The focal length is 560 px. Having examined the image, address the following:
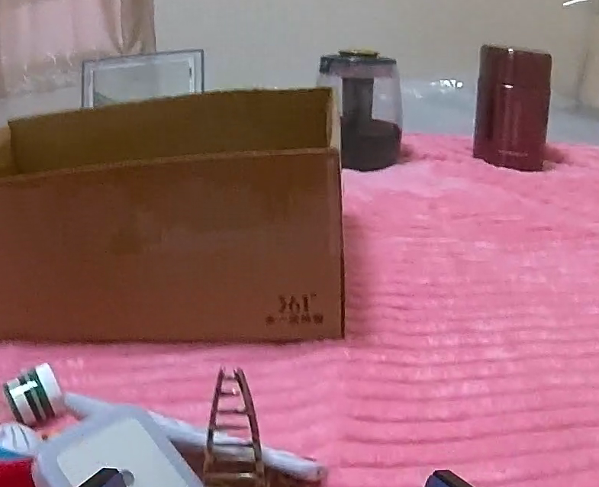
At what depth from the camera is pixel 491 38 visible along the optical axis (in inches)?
58.34

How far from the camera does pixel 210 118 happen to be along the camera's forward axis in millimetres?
518

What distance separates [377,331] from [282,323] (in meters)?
0.07

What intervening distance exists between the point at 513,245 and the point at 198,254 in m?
0.33

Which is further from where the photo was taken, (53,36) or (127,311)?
(53,36)

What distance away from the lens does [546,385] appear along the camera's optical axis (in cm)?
33.2

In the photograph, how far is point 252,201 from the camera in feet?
1.08

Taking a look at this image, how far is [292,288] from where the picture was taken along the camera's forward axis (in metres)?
0.35

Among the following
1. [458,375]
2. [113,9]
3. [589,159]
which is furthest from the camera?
[113,9]

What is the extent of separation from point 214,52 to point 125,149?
1.00 m

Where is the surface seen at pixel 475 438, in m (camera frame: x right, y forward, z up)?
(0.097, 0.287, -0.103)

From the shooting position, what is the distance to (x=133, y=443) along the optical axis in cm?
23.5

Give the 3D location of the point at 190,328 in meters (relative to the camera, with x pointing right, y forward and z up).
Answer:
(-0.072, 0.369, -0.055)

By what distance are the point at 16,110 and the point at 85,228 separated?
2.05 meters

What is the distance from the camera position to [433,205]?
613mm

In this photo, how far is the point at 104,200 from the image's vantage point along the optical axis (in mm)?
330

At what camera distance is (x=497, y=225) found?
0.57m

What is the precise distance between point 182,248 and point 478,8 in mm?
1411

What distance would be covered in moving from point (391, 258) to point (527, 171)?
0.42 m

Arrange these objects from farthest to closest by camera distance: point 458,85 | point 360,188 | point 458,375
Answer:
point 458,85 → point 360,188 → point 458,375

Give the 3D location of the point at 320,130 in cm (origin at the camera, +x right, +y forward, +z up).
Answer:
(2.0, 51.6, 10.4)

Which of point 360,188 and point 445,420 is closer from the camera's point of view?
point 445,420
